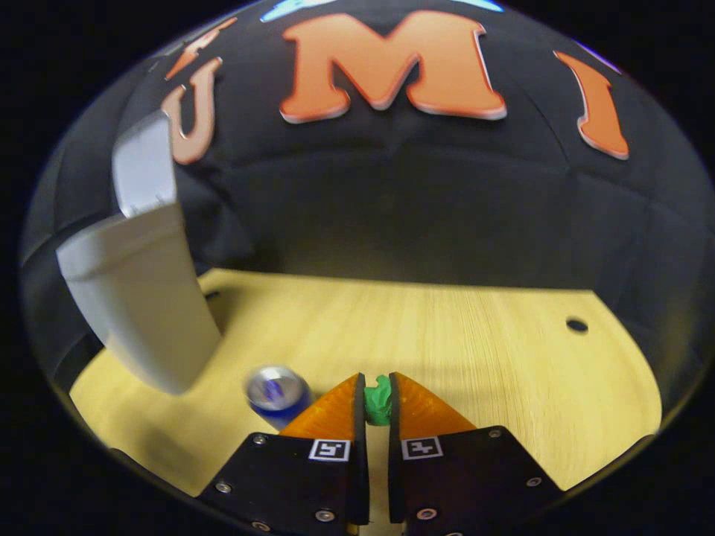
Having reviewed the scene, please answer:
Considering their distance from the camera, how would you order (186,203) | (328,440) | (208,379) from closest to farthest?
1. (328,440)
2. (208,379)
3. (186,203)

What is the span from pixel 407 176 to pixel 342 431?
413 millimetres

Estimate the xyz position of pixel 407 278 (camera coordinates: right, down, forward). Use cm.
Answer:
(10.9, 2.7, 51.7)

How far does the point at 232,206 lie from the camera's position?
490mm

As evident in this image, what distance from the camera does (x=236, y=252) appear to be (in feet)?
1.844

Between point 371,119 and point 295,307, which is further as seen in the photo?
point 295,307

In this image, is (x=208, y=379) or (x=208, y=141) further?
(x=208, y=141)

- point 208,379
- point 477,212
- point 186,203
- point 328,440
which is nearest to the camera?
point 328,440

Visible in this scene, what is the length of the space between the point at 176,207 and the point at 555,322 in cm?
70.9

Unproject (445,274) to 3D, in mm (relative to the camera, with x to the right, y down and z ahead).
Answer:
(187, 15, 485)

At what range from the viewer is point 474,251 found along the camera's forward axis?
435mm

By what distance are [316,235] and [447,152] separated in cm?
32.4

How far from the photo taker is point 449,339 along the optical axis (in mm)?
371

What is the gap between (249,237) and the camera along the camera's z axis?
54.5 cm

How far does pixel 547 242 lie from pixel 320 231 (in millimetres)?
484

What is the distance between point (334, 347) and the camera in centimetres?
38.5

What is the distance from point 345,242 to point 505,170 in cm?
35.6

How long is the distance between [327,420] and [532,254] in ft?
1.656

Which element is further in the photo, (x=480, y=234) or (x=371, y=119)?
(x=480, y=234)

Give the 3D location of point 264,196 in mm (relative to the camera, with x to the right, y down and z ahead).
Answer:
(-205, -178, 476)

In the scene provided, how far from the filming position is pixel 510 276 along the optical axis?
1.458ft

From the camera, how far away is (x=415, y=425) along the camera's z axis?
0.079 m

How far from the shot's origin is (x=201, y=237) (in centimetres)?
51.4
